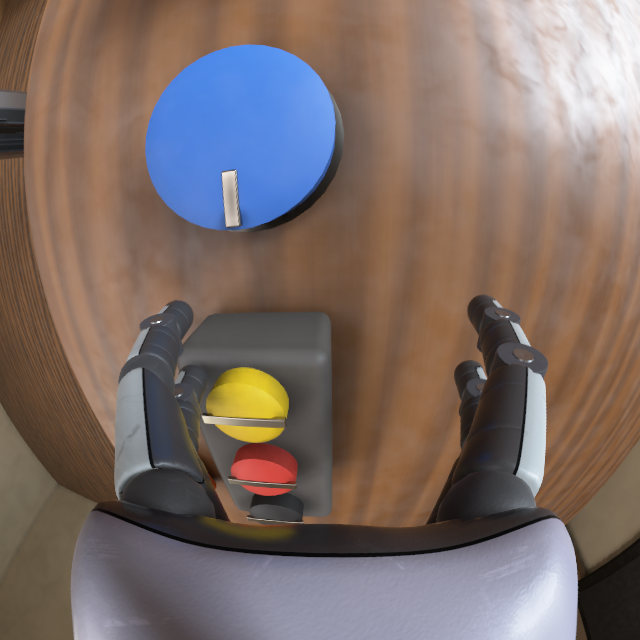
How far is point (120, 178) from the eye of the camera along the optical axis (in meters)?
0.157

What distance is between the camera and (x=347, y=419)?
237 mm

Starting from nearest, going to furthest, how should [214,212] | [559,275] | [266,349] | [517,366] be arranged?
[517,366]
[214,212]
[266,349]
[559,275]

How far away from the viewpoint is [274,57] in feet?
0.307

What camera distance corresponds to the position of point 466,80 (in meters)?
0.122

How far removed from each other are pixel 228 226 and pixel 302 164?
0.149 ft

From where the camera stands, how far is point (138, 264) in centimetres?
18.5

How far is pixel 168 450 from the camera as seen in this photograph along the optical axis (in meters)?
0.047

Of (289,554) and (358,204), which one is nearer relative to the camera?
(289,554)

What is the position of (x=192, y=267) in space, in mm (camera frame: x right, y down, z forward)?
(-89, -37, 185)

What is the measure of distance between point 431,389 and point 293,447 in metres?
0.123

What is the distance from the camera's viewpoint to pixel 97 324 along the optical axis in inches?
8.26

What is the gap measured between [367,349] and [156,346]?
0.496ft

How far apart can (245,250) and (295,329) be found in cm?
6.3

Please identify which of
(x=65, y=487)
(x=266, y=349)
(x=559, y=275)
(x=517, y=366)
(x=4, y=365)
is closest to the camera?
(x=517, y=366)

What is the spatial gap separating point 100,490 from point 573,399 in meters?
3.540

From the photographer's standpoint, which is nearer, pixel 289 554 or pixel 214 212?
pixel 289 554

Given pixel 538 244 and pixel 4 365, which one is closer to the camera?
pixel 538 244

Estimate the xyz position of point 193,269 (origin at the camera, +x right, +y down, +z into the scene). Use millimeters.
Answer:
(-89, -35, 186)

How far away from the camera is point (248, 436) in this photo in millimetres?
143

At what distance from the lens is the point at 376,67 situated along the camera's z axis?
12.5cm

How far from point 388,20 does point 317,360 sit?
219 mm

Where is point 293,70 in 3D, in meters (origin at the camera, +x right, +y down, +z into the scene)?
(-0.012, -0.114, 0.096)
